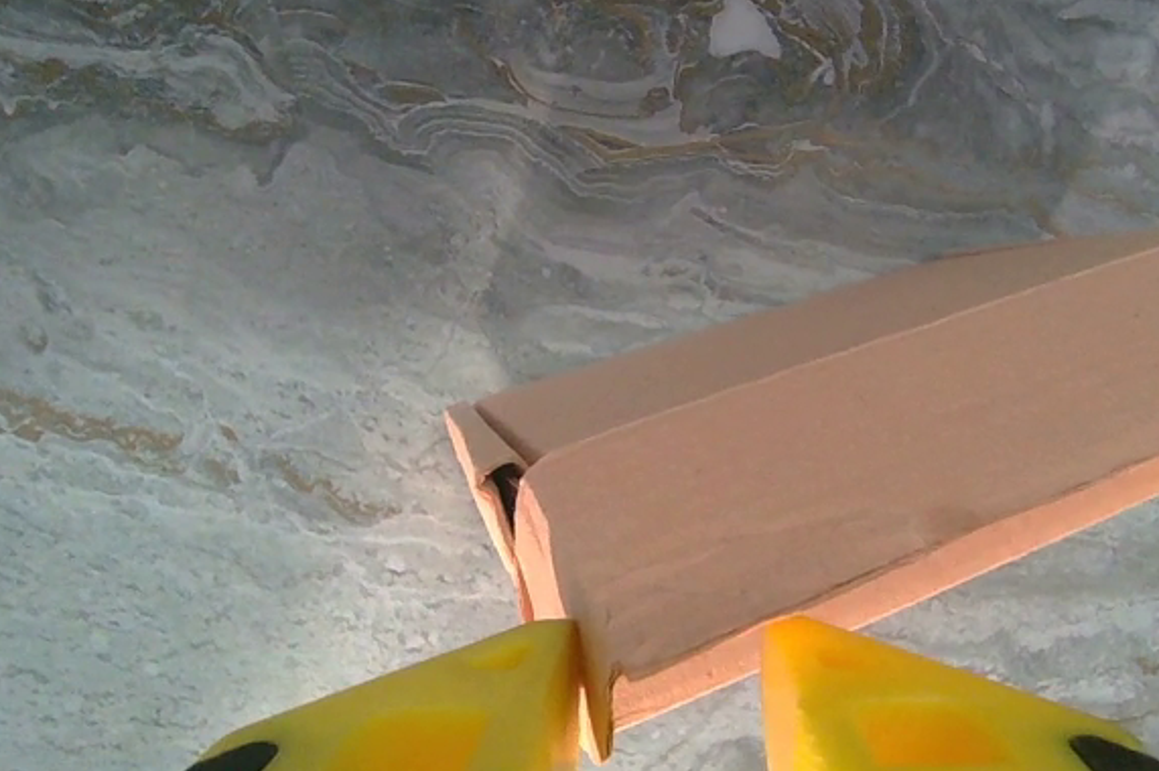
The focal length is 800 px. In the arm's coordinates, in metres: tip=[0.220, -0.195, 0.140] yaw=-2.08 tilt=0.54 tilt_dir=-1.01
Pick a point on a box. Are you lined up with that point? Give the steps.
Box: pixel (835, 457)
Going straight down, the gripper lands at: (668, 662)
Error right in the image ~ 0.028 m
Error up in the image ~ 0.021 m
Image right, in the arm's axes = (cos(yaw), sin(yaw)) = (cos(-2.08), sin(-2.08)) = (-0.487, -0.873)
Image up, in the arm's axes = (-sin(yaw), cos(yaw)) = (0.873, -0.487)
Move = error right * image right + error up * image up = 0.028 * (-0.487, -0.873) + 0.021 * (0.873, -0.487) = (0.005, -0.035) m
New position = tip + move = (0.220, -0.195) + (0.005, -0.035) = (0.225, -0.230) m
Distance to move = sqrt(0.005**2 + (-0.035)**2) = 0.035 m
Lined up (within 0.02 m)? 0.035 >= 0.02, so no
